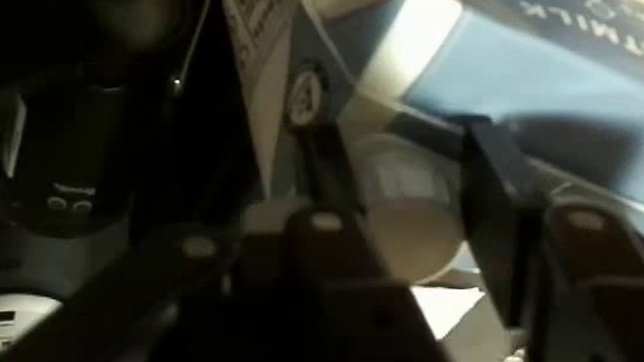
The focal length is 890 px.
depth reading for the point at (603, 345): 0.106 meters.
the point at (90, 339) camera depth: 0.102 meters.
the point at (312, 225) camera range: 0.129 meters.
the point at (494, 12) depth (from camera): 0.165 meters.
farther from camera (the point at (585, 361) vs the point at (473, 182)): The point at (473, 182).
